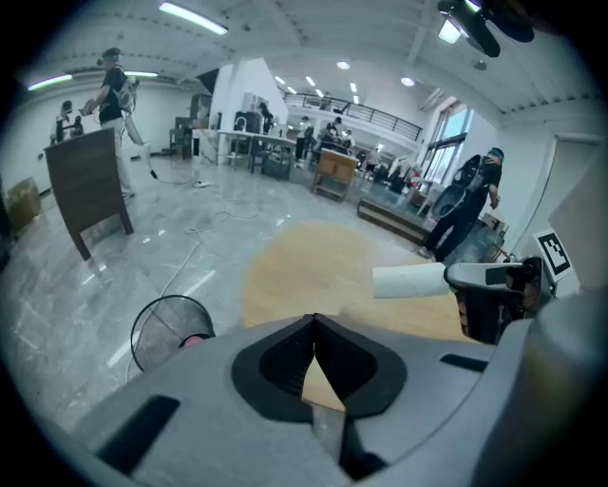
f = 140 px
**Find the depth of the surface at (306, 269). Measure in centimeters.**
28.3 centimeters.

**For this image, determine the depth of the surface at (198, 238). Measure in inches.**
33.3 inches.

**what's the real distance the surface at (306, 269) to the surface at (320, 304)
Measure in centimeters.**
7.9 centimeters.

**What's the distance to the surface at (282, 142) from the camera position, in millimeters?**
2189 millimeters.

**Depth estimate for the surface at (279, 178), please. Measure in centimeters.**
270.4 centimeters.

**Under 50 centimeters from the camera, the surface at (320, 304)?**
Yep.

